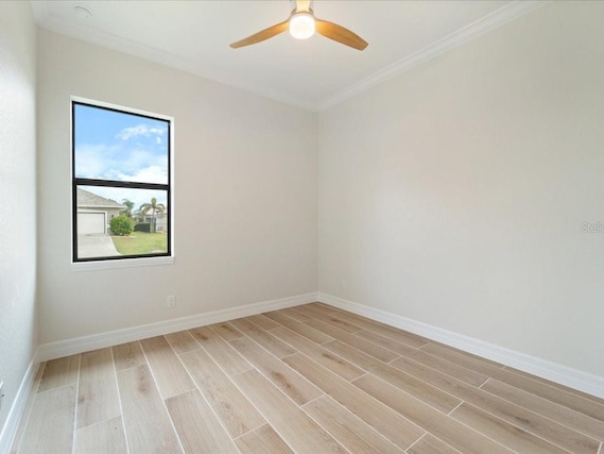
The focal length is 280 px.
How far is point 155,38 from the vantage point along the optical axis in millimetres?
2662

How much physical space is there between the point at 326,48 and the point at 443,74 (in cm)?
119

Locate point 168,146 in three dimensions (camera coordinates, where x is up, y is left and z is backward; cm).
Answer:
(89, 148, -308)

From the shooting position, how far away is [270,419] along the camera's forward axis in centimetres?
172

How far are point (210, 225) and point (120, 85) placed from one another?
163 cm

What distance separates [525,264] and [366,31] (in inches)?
96.0

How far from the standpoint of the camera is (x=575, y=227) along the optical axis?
213cm

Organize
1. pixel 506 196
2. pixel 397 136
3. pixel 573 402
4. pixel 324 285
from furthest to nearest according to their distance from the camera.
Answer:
pixel 324 285, pixel 397 136, pixel 506 196, pixel 573 402

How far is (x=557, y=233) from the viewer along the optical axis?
2.20 metres

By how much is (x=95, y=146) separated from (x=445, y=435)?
11.7 feet

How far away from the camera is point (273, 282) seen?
151 inches

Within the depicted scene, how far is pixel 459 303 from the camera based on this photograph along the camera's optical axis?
275 cm

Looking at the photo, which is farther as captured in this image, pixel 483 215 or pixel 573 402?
pixel 483 215

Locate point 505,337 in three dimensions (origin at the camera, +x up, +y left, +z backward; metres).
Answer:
(-0.94, -1.73, -2.45)

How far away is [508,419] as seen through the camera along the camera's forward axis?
5.80 feet

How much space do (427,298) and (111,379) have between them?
2.91 metres

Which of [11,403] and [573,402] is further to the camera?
[573,402]

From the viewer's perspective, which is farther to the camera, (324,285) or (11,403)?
(324,285)

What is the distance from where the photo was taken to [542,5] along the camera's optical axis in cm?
223

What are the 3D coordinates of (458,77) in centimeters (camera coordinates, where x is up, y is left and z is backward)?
(142, -148, -274)

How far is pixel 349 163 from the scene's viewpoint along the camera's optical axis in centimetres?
383

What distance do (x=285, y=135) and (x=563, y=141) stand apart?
289cm

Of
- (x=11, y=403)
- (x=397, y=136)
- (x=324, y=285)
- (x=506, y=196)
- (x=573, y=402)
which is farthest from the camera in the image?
(x=324, y=285)
